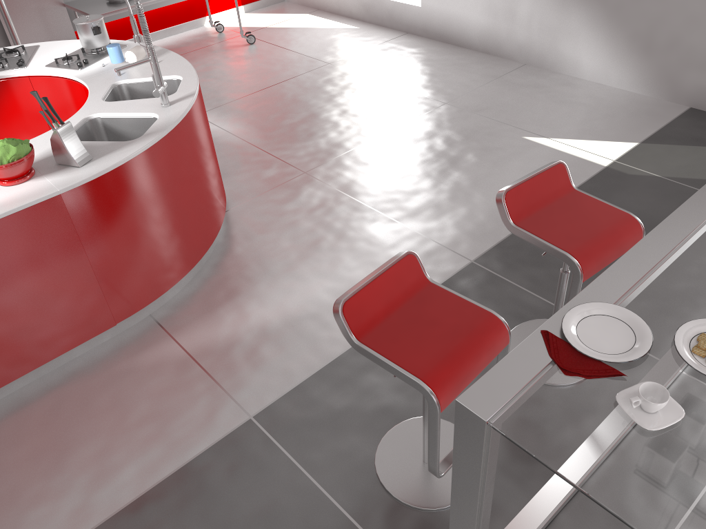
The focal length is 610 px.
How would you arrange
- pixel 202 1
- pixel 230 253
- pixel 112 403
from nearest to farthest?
pixel 112 403 < pixel 230 253 < pixel 202 1

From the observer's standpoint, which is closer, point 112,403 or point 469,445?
point 469,445

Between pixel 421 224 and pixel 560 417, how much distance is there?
7.98ft

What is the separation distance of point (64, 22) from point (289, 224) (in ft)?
12.5

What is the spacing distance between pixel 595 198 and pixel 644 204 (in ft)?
4.81

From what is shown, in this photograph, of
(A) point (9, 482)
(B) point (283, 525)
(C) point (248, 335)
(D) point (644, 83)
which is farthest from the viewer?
(D) point (644, 83)

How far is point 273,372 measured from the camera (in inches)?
113

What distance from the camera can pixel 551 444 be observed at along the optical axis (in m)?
1.31

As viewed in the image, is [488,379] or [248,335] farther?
[248,335]

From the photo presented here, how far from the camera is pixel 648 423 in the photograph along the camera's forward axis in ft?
4.32

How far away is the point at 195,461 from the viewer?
8.24ft

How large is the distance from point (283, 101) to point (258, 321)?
2.79m

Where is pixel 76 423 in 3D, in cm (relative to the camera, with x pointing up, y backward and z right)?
(-71, -271, -123)

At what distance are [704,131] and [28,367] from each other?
4.55 metres

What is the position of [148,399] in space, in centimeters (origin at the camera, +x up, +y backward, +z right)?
(-62, -279, -93)

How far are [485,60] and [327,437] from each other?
4351 mm

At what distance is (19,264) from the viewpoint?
261 centimetres

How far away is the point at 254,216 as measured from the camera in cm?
393

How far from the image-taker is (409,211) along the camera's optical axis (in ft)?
12.6

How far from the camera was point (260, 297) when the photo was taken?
3296 mm

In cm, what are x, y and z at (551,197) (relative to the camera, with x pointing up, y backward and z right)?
(28, -250, 81)

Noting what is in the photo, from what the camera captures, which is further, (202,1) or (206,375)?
(202,1)

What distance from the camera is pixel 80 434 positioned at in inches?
105
